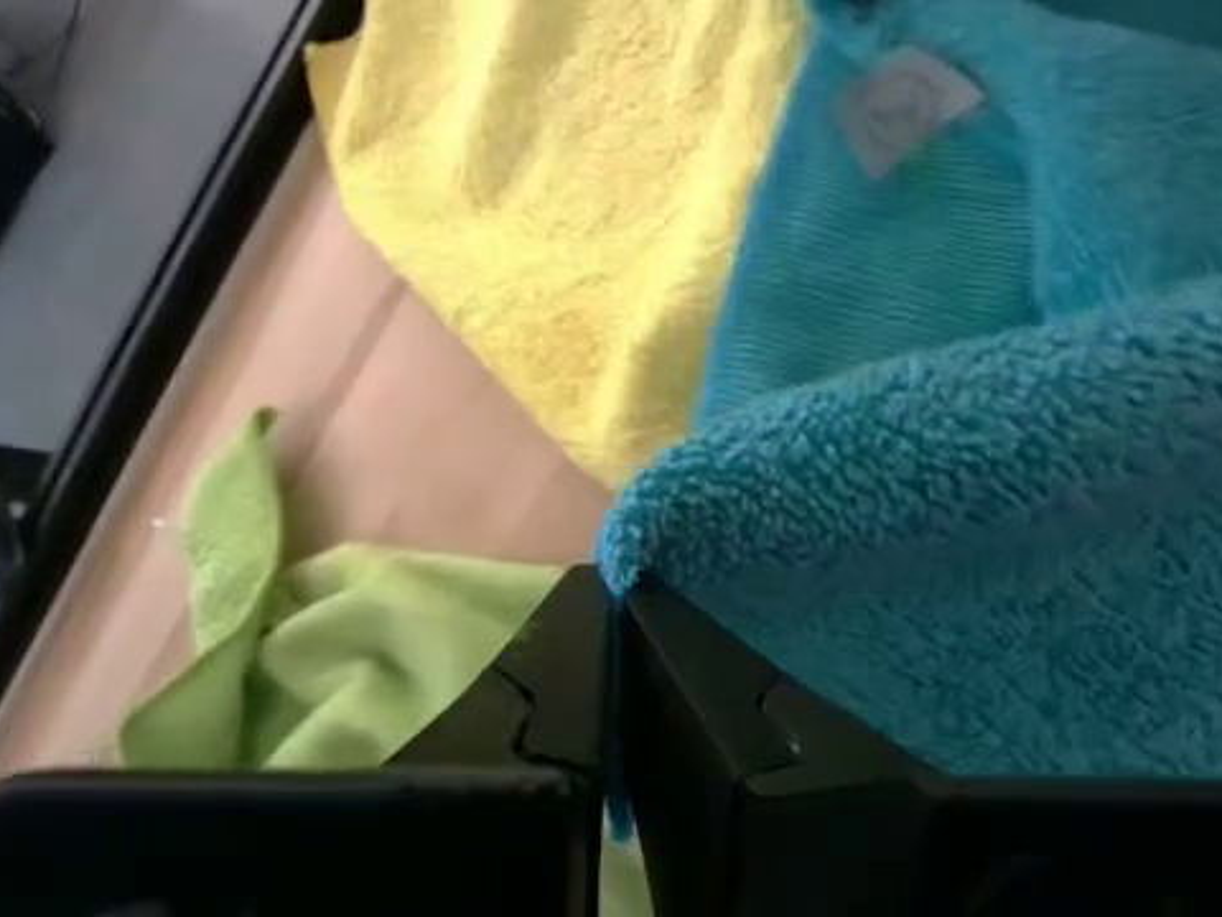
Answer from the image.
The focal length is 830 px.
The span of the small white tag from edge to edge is 1 in.
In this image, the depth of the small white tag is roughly 7 in.
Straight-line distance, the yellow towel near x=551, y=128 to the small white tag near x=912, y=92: 5 in.
